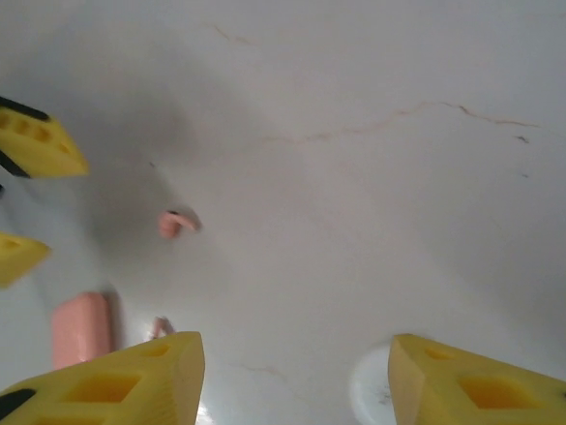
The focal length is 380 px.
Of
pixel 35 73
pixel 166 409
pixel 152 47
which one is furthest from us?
pixel 35 73

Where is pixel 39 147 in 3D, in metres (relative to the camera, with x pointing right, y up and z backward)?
(-0.152, 0.040, -0.237)

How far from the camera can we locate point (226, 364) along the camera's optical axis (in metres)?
0.247

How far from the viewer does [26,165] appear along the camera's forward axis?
257 millimetres

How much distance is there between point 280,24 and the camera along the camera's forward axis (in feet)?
1.106

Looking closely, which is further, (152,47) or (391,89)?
(152,47)

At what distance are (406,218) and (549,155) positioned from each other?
91 mm

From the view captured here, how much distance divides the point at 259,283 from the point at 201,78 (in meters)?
0.200

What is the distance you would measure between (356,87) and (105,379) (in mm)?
264

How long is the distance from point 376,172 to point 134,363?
0.213 m

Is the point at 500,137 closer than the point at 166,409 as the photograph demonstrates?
No

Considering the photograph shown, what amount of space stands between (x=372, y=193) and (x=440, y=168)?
0.150 ft

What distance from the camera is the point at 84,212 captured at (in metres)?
0.339

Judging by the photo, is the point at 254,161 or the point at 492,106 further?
the point at 254,161

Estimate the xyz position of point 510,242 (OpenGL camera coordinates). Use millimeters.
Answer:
(131, -17, -214)

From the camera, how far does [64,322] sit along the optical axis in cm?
27.8

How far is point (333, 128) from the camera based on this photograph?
281 mm

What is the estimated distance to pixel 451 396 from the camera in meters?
0.062

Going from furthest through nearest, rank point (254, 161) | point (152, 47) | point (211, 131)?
1. point (152, 47)
2. point (211, 131)
3. point (254, 161)

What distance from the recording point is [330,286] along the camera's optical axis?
9.51 inches

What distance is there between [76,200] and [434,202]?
30.5cm

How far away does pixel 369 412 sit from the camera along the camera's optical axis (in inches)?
7.59

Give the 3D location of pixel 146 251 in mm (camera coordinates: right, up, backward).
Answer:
(-108, -31, -301)
